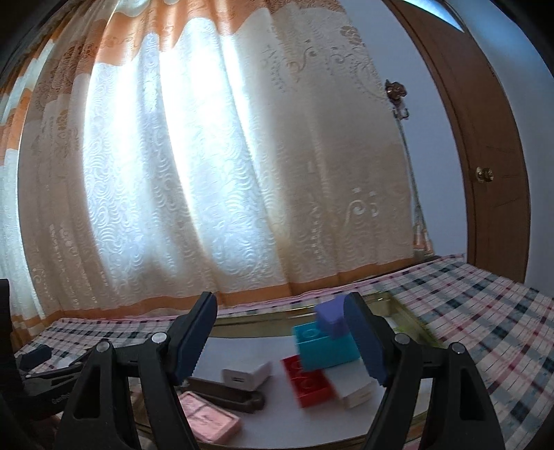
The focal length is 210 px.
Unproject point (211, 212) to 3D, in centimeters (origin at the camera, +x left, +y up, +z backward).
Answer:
(12.7, 5.0, -38.3)

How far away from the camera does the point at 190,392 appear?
0.168 meters

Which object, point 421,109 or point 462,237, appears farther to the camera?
point 462,237

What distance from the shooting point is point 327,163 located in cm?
38.0

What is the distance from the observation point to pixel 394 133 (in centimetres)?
37.6

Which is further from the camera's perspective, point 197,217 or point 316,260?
point 316,260

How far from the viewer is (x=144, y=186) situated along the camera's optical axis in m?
0.372

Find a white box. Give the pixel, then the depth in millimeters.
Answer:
[355,386], 143 millimeters

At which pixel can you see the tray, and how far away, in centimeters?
(298, 312), 27.9 centimeters

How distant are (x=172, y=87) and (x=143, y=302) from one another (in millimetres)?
501

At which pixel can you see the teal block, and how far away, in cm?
(325, 350), 17.0 cm

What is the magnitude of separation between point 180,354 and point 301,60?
49.8 centimetres

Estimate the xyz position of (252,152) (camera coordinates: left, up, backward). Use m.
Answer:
(0.051, 0.163, -0.380)

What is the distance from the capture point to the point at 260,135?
14.72 inches

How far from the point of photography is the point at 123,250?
1.287 ft

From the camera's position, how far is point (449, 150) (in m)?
0.477

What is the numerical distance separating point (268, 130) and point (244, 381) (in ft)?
1.316

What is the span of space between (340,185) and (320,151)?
0.249 ft

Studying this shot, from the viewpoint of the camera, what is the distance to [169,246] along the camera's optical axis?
15.24 inches
